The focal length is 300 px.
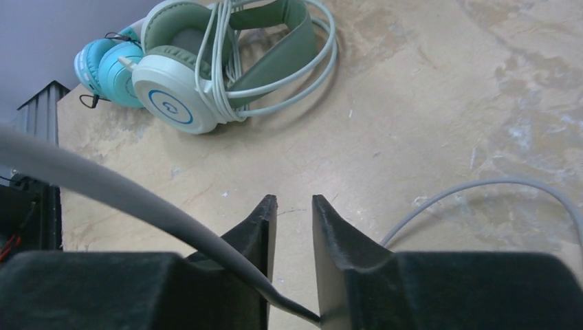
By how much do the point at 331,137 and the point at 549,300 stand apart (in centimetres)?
26.4

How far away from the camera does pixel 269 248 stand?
100 mm

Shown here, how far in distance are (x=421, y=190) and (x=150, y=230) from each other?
28.3cm

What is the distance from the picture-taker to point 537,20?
10.27 inches

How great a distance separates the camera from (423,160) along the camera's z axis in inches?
9.74

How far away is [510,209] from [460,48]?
0.518ft

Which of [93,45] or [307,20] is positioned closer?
[307,20]

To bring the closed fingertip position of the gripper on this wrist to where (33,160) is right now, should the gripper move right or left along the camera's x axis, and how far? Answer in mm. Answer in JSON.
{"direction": "left", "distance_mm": 35}

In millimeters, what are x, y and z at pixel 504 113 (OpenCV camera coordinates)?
(168, -45, 238)

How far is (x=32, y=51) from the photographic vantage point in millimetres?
529

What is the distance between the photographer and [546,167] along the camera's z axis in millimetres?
212

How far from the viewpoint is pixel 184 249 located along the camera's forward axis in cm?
30.3

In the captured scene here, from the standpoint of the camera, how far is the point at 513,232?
0.666ft

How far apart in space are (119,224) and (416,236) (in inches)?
12.91

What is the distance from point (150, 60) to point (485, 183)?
31.1 centimetres

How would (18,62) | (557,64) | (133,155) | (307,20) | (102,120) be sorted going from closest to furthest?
(557,64), (307,20), (133,155), (102,120), (18,62)

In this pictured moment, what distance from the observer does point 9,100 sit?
56.5 centimetres

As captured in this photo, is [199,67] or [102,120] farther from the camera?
[102,120]

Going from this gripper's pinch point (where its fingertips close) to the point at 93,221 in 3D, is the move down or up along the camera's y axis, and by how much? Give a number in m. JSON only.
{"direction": "down", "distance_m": 0.049}

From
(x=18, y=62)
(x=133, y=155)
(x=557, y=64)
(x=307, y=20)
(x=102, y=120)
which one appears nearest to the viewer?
(x=557, y=64)

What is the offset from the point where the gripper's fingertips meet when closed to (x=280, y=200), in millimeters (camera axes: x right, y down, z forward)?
(-14, 14, 133)

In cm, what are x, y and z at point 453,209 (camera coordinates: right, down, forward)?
(11.8, 3.0, 22.4)

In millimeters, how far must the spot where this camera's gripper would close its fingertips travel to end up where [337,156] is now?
139

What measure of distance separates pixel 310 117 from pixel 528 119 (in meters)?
0.186

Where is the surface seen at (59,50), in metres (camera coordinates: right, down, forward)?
(-0.440, -0.221, 0.545)

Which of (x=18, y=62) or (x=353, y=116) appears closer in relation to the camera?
(x=353, y=116)

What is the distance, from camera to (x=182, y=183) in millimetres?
341
